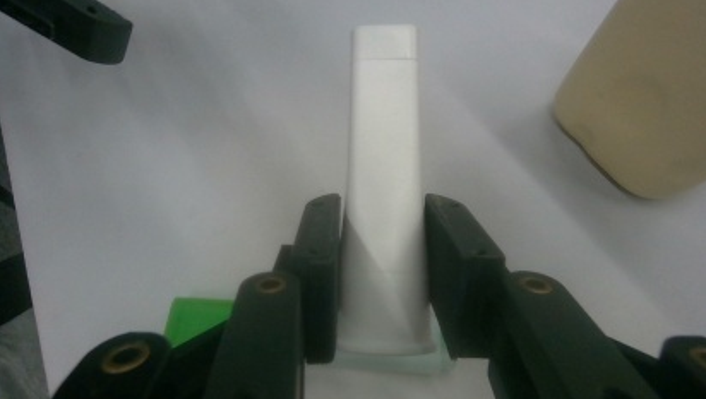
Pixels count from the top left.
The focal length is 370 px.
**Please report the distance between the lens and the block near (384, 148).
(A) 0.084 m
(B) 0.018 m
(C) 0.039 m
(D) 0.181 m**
A

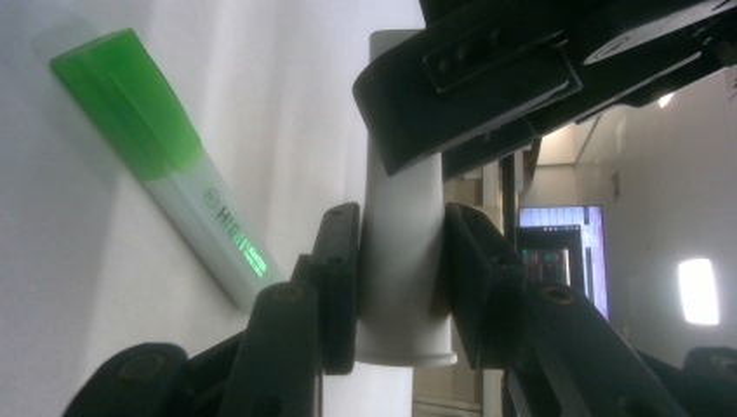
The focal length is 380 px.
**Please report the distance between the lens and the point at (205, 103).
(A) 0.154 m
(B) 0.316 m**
A

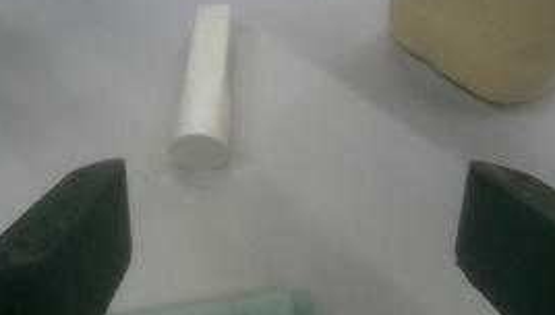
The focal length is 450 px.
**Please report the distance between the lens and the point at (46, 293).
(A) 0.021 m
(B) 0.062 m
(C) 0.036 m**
B

